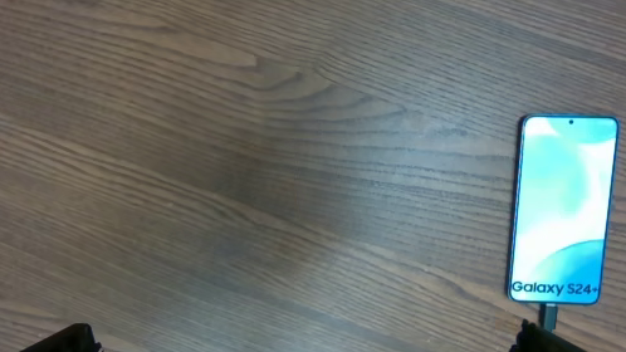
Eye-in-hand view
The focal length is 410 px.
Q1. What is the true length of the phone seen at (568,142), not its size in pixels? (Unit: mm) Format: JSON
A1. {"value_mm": 156}

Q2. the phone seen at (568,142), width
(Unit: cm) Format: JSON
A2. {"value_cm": 7.6}

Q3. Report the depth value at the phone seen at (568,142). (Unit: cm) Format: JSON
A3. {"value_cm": 32.9}

